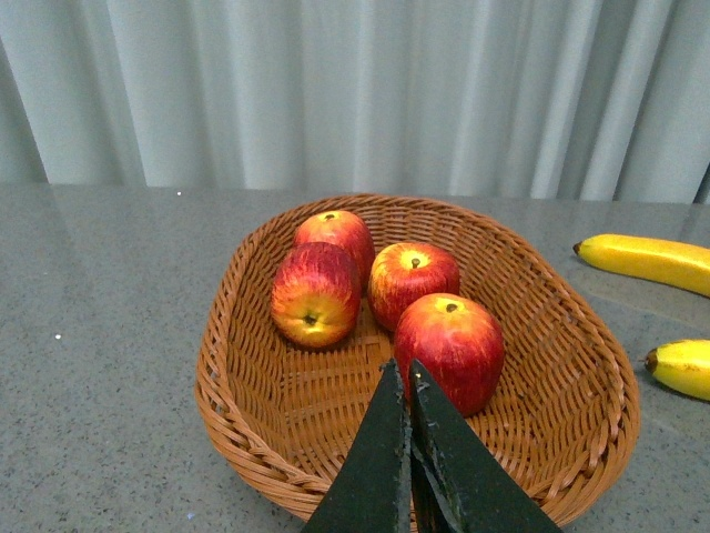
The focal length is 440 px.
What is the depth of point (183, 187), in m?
0.682
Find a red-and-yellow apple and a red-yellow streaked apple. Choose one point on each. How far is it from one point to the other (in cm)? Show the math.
Red-and-yellow apple: pixel (447, 332), depth ~ 25.1 cm
Red-yellow streaked apple: pixel (407, 271), depth ~ 31.8 cm
Offset in the image plane ~ 3.8 cm
Depth offset = 31.8 - 25.1 = 6.7 cm
Total distance = sqrt(offset in the image plane**2 + depth offset**2) = sqrt(3.8**2 + 6.7**2) = 7.7 cm
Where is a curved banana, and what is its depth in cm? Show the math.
Pixel: (673, 263)
Opposite edges: (640, 276), (650, 238)
Size in pixels = sqrt((650 - 640)**2 + (276 - 238)**2) = 39 px
True size ~ 4.0 cm
Distance = focal length * true size / size in pixels = 440 * 4.0 / 39 = 45.1 cm
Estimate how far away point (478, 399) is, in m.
0.257
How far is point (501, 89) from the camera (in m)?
0.600
